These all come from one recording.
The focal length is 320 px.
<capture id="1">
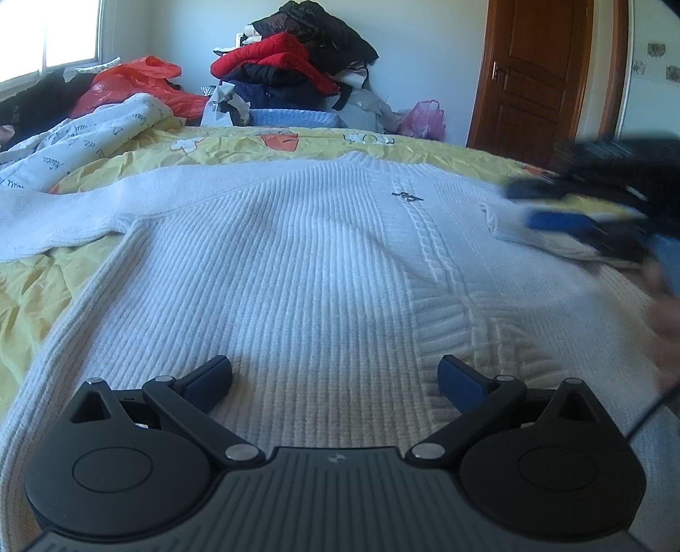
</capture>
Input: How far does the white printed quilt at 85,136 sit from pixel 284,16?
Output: Approx. 160.7 centimetres.
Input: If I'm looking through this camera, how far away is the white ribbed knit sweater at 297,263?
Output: Approx. 20.9 centimetres.
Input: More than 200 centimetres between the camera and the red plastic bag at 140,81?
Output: No.
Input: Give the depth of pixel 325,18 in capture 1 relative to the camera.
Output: Approx. 139.7 centimetres.
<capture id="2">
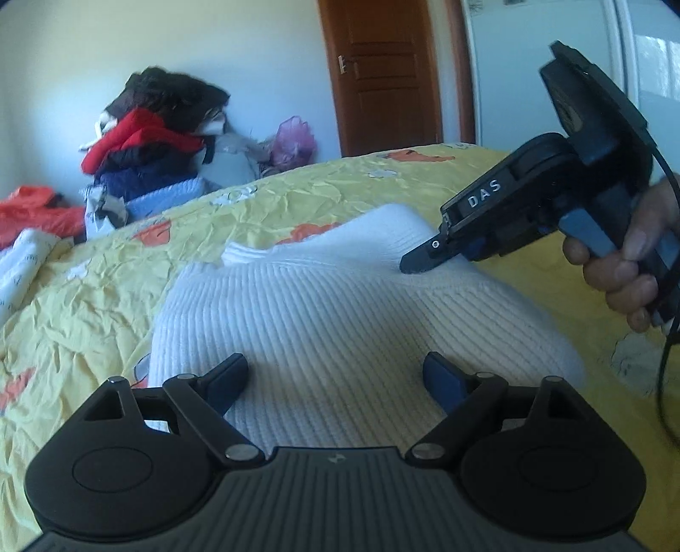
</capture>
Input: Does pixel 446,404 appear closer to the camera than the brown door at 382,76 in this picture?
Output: Yes.
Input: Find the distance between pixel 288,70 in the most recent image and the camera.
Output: Approx. 186.7 centimetres.
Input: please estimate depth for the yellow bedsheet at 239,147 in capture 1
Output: Approx. 43.9 centimetres.
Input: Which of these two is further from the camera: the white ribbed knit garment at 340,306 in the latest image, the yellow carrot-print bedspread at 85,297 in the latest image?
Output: The yellow carrot-print bedspread.
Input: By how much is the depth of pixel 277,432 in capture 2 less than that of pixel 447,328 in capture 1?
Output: 5.7 centimetres.
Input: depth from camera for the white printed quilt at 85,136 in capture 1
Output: Approx. 34.4 centimetres.
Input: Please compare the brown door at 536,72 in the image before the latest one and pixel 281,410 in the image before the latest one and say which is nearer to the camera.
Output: Pixel 281,410 in the image before the latest one.
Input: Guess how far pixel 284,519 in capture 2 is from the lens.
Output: Approx. 4.2 centimetres.
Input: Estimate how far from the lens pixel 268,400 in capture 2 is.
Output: Approx. 12.6 centimetres.
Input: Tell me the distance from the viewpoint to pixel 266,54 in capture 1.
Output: Approx. 127.2 centimetres.
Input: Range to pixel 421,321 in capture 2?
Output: Approx. 15.3 centimetres.
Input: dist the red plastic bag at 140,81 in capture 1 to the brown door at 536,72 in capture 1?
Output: Approx. 239.4 centimetres.
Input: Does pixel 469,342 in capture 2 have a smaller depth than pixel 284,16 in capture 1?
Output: Yes.
